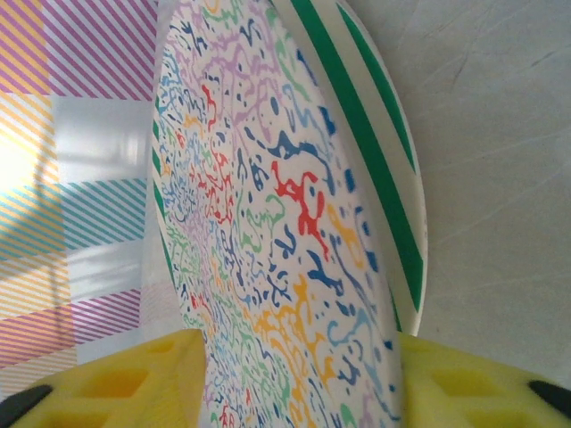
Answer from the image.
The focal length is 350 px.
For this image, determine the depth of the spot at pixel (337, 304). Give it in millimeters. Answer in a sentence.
Along the camera's viewing axis, the spot at pixel (337, 304) is 79 mm out.

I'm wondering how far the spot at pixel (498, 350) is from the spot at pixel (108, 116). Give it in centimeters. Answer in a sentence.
From the spot at pixel (108, 116) to the spot at pixel (498, 350) it is 35.1 cm.

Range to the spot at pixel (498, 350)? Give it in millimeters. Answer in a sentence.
From where the picture was taken, the spot at pixel (498, 350) is about 108 mm away.

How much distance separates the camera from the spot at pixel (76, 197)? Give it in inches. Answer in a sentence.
The distance between the lens and the spot at pixel (76, 197) is 14.2 in.

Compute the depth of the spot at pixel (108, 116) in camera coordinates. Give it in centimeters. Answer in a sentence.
The range from the camera to the spot at pixel (108, 116) is 33.2 cm.

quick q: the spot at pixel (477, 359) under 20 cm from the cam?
yes

